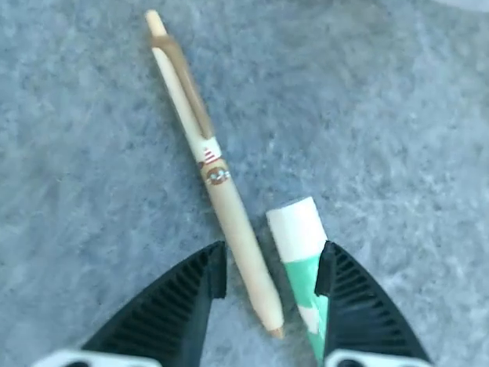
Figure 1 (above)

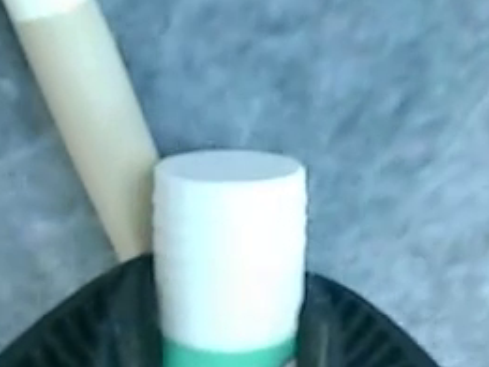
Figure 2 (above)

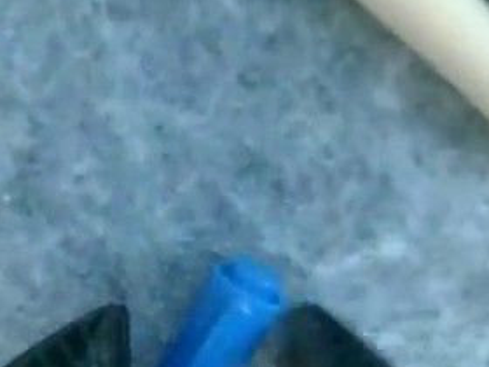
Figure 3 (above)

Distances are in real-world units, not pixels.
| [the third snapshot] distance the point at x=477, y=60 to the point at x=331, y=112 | 0.02 m |
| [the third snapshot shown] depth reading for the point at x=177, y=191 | 0.12 m |
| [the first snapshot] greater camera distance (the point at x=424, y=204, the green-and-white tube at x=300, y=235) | the point at x=424, y=204 |
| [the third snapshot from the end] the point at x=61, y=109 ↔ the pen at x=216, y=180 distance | 0.07 m |
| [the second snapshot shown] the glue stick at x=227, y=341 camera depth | 0.12 m |
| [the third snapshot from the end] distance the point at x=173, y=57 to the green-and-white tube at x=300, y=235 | 0.09 m |
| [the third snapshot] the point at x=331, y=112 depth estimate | 0.11 m |
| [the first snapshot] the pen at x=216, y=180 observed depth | 0.14 m |
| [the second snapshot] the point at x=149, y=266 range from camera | 0.12 m |
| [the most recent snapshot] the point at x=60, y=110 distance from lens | 0.11 m |
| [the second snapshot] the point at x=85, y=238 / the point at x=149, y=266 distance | 0.03 m |
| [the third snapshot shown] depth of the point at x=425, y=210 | 0.12 m |
